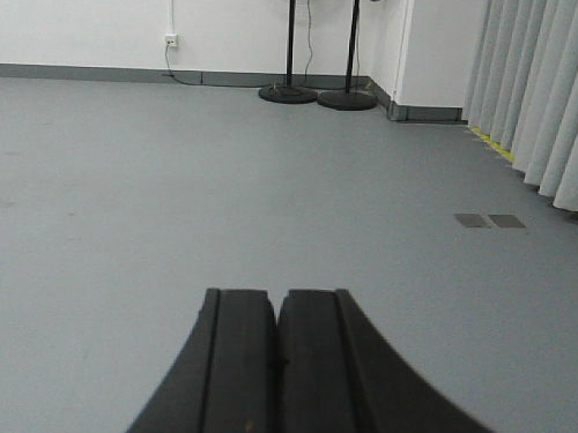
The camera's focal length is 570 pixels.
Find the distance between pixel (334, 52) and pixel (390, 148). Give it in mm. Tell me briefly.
Pixel (334, 52) and pixel (390, 148) sit about 1142 mm from each other.
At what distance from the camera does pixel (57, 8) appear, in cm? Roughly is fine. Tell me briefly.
Along the camera's viewing axis, pixel (57, 8) is 351 cm out.
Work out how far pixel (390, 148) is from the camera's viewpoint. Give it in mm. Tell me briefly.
Pixel (390, 148) lies at roughly 2887 mm from the camera.
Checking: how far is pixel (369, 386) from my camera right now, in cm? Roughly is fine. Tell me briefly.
The distance from the camera to pixel (369, 386) is 10 cm.
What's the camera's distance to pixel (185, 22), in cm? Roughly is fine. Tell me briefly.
The camera is separated from pixel (185, 22) by 361 cm.
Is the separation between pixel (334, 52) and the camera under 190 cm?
no
